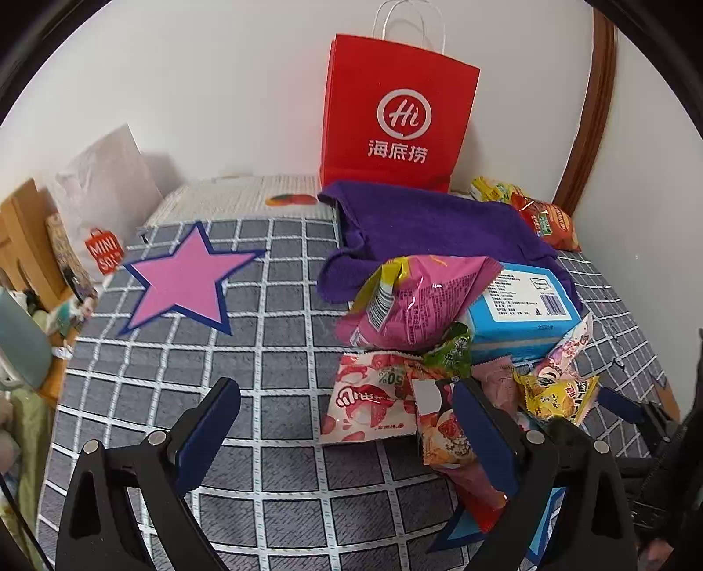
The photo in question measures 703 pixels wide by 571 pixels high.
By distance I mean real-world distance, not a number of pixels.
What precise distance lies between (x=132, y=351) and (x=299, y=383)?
0.530 feet

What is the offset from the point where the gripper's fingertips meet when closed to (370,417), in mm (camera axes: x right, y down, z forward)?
(16, 41, 39)

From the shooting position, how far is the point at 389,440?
6.85 inches

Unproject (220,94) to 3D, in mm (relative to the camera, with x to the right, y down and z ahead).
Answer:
(-224, -375, 332)

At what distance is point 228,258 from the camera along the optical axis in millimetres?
285

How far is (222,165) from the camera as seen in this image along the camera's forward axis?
43.7 cm

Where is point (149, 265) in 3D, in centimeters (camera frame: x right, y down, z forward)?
(-24.0, -4.8, 26.3)

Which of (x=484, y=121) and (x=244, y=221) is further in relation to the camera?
(x=484, y=121)

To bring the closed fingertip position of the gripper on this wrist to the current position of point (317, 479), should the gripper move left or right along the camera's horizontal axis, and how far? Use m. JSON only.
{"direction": "left", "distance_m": 0.019}

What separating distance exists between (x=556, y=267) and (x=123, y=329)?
556 millimetres

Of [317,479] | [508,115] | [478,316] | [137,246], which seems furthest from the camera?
[508,115]

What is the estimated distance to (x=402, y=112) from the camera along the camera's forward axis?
12.49 inches

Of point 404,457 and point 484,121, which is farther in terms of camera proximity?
point 484,121

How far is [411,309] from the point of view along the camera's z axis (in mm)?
171

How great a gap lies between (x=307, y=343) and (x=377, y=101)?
341mm

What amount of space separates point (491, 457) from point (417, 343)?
0.110 meters

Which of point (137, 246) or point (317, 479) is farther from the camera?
point (137, 246)

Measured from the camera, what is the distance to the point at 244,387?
0.623 feet

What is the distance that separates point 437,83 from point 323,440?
0.457m

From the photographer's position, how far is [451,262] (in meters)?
0.169

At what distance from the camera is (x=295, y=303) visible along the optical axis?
253 mm

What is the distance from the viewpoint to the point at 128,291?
0.766 ft

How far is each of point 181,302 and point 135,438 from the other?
0.143 metres

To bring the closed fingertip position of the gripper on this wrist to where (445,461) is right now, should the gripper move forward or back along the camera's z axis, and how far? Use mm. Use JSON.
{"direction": "back", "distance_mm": 20}

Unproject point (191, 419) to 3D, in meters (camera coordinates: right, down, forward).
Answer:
(-0.051, 0.038, 0.073)

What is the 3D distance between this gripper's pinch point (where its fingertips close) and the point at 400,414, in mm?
63

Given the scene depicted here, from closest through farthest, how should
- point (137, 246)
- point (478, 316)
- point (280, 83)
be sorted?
point (478, 316), point (137, 246), point (280, 83)
